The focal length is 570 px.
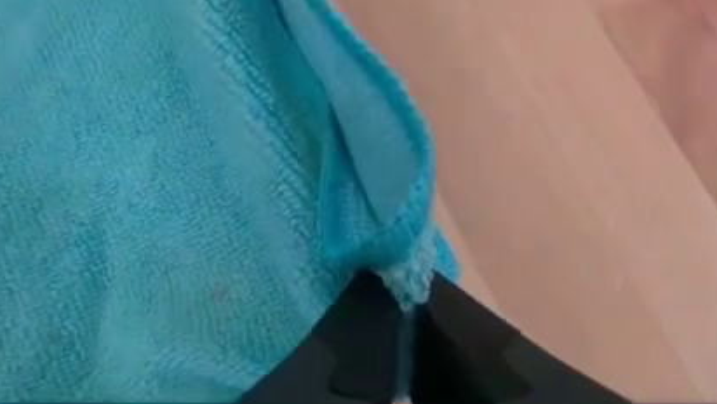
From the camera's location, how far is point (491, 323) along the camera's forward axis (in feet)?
0.249

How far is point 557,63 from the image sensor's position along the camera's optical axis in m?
0.203

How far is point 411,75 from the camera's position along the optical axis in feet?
0.621

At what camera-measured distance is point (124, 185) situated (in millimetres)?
152

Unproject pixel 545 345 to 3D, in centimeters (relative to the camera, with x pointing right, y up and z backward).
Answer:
(5.6, -4.3, -17.1)

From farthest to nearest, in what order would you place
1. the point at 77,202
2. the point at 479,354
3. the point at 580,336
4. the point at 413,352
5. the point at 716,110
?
1. the point at 716,110
2. the point at 580,336
3. the point at 77,202
4. the point at 413,352
5. the point at 479,354

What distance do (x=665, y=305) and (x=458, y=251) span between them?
71 millimetres

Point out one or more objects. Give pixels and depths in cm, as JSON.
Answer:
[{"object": "teal towel", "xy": [60, 119], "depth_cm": 15.3}]

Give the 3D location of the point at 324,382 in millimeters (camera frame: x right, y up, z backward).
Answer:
(-4, -19, -61)

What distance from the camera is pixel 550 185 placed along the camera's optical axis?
18.7cm

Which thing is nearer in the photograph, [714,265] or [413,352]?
[413,352]

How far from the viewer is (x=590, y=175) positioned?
0.191m

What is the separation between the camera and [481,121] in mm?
189

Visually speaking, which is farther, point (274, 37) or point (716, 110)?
point (716, 110)

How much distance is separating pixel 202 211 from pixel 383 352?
0.098 m

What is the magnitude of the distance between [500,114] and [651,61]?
0.070m

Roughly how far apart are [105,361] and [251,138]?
68 millimetres

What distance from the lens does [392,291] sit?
0.087 meters
